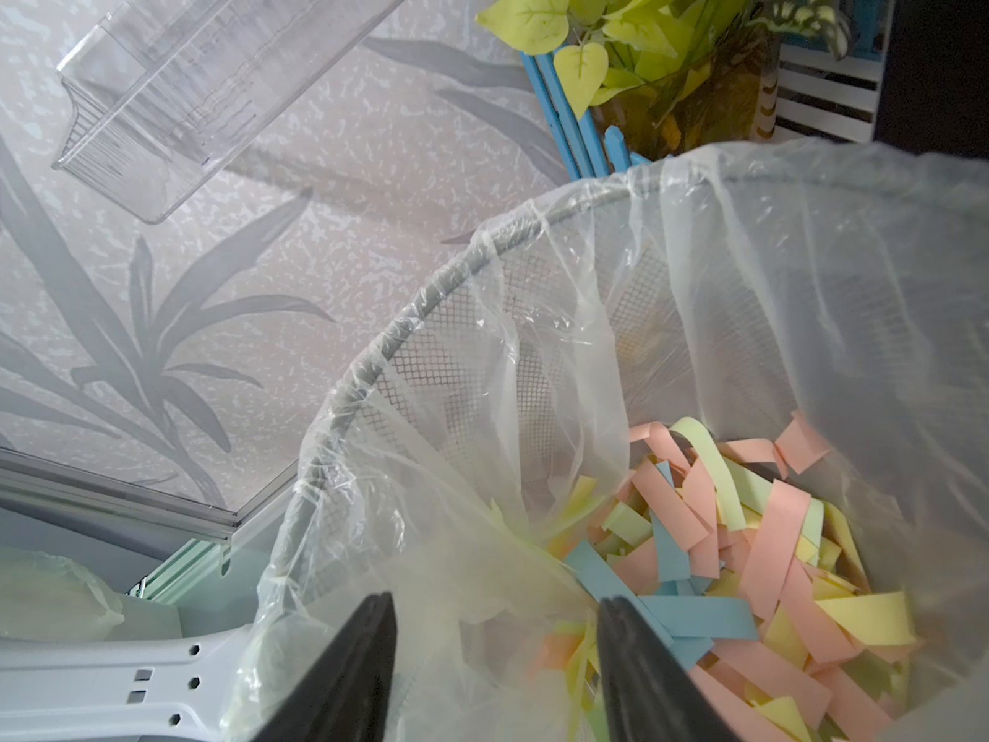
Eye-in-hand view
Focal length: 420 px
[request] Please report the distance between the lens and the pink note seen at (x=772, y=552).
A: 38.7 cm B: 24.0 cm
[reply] B: 24.0 cm
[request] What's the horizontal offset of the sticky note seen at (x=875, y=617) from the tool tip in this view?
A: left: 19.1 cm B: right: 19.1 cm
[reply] B: right: 19.1 cm
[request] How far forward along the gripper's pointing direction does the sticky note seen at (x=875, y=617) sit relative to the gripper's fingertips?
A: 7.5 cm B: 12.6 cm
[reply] A: 7.5 cm
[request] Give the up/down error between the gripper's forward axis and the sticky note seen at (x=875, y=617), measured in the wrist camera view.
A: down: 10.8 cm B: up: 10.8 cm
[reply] A: down: 10.8 cm
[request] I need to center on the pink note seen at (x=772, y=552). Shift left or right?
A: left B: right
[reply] B: right
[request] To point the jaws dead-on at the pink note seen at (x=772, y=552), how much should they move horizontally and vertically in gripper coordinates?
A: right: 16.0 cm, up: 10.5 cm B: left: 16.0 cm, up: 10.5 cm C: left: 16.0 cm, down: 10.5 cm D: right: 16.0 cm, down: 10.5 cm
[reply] D: right: 16.0 cm, down: 10.5 cm
